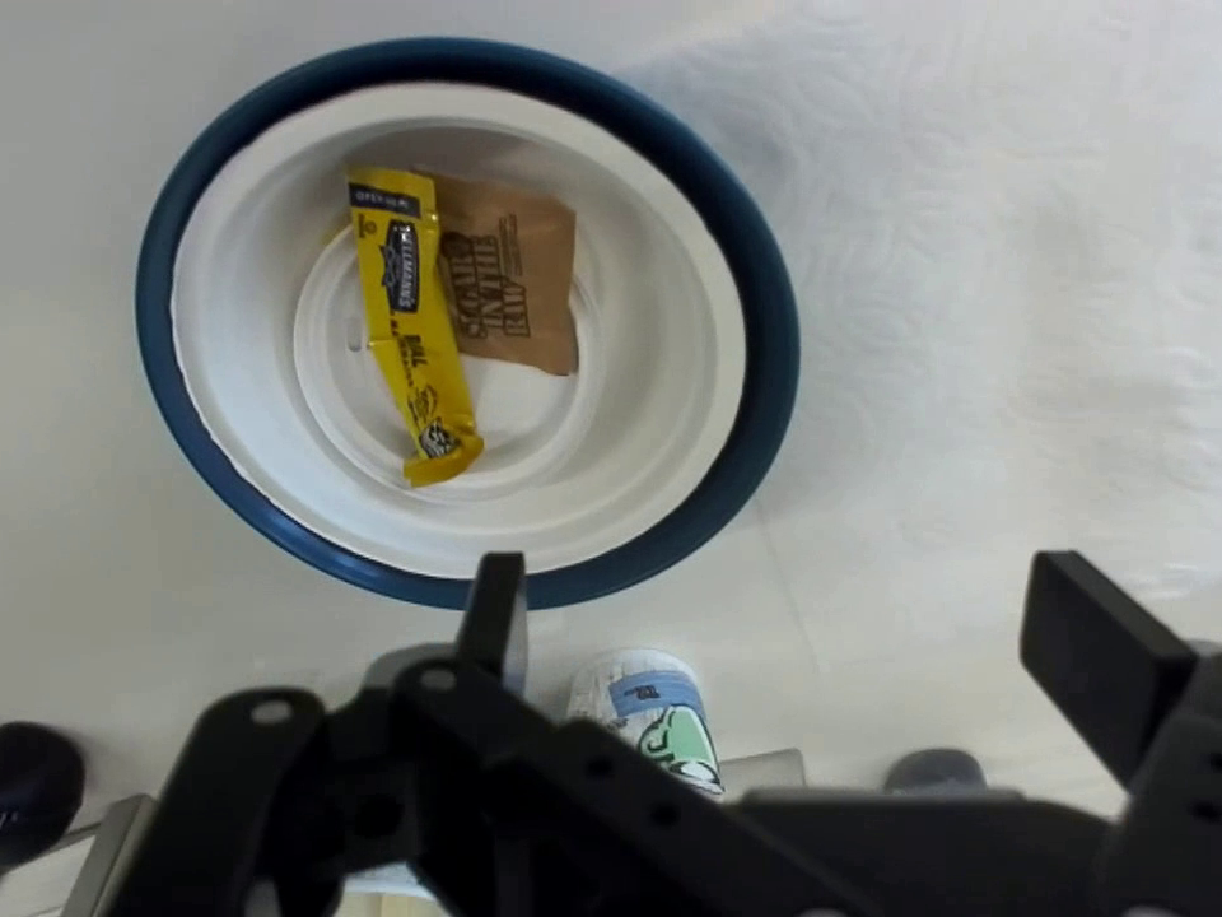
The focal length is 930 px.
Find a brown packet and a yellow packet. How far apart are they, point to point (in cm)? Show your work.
Brown packet: at (505, 224), depth ≈ 25.6 cm
Yellow packet: at (392, 195), depth ≈ 25.0 cm
Gap in the image plane ≈ 3.0 cm
Depth gap = 25.6 − 25.0 = 0.6 cm
Distance = √(gap in the image plane² + depth gap²) = √(3.0² + 0.6²) = 3.1 cm
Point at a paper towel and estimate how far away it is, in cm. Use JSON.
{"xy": [998, 154], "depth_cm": 28.0}
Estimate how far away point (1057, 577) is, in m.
0.148
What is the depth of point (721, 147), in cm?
27.8
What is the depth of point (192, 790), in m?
0.094
